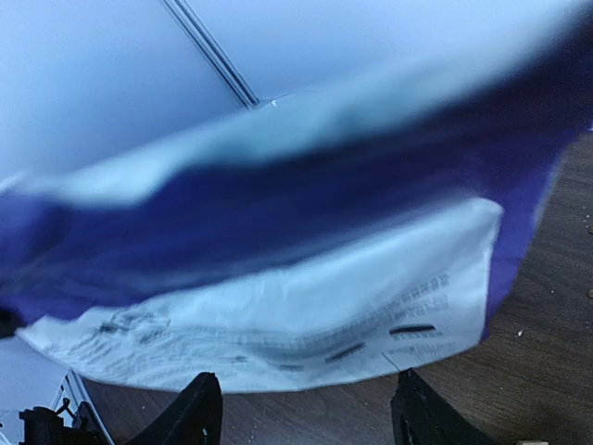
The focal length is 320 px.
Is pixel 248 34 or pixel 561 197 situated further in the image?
pixel 248 34

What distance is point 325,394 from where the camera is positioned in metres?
0.285

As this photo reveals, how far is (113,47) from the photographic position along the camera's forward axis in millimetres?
455

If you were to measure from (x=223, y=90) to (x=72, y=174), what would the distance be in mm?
383

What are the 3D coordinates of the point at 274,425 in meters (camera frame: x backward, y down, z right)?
(-0.287, 0.219, -0.028)

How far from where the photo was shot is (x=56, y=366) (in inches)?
18.72

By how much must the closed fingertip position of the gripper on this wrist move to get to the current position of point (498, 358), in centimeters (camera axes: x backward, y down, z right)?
(-13.7, 7.1, 17.8)

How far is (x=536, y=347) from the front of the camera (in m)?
0.215

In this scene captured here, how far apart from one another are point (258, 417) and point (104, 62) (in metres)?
0.618

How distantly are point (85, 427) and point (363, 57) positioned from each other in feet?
2.580

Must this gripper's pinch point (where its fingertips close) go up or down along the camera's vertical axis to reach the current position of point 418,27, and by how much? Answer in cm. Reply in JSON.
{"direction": "up", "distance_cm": 32.2}

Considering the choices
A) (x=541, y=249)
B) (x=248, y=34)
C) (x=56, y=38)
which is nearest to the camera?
(x=541, y=249)

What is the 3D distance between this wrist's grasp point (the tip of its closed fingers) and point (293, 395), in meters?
0.245

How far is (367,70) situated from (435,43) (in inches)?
5.41

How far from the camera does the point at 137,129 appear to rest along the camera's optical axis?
53.8 centimetres

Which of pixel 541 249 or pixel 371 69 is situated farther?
pixel 371 69

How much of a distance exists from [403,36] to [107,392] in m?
0.739

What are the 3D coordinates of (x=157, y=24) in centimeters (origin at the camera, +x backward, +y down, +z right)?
(-50.5, -39.6, -29.2)

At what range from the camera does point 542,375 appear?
7.82 inches

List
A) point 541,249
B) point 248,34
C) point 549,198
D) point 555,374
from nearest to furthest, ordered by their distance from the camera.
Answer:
point 555,374, point 541,249, point 549,198, point 248,34

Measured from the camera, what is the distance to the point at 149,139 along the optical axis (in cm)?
56.4

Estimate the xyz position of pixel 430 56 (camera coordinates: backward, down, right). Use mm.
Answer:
(-390, -240, 188)

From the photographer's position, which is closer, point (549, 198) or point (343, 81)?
point (549, 198)

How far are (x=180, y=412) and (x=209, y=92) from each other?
2.265 ft

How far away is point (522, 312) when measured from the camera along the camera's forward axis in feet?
0.783

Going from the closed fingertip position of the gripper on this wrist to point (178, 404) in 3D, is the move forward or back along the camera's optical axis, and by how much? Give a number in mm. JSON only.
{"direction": "back", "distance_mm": 22}

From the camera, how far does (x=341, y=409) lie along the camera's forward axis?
27.0 centimetres
